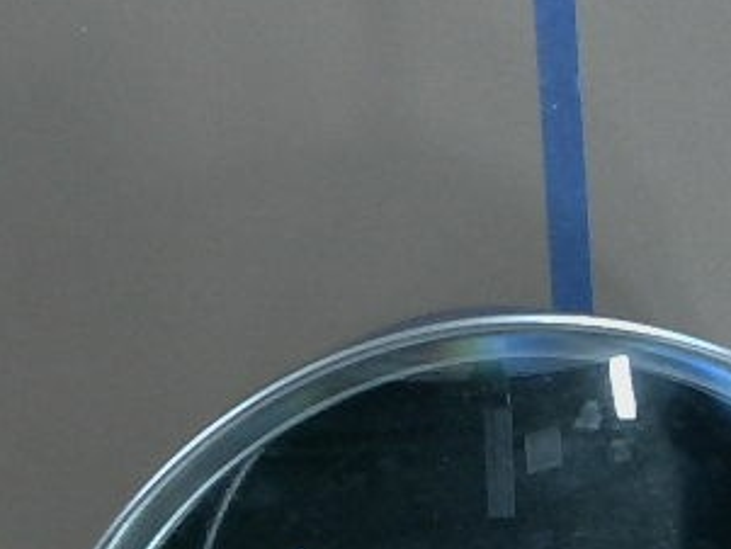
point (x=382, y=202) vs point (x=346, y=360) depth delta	4.1 centimetres
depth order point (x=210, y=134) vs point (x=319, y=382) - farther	point (x=210, y=134)
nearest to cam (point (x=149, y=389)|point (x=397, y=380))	point (x=397, y=380)
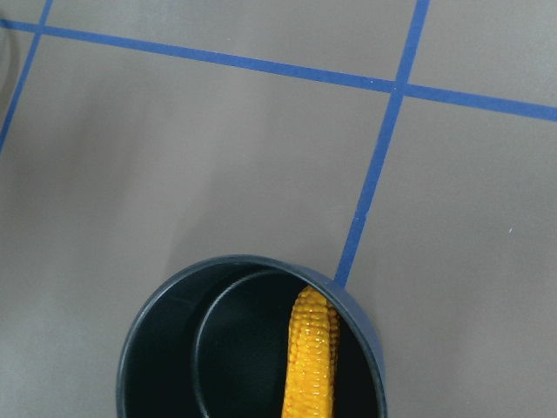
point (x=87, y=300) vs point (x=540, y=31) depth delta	9.3 centimetres
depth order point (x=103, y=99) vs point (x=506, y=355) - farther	point (x=103, y=99)
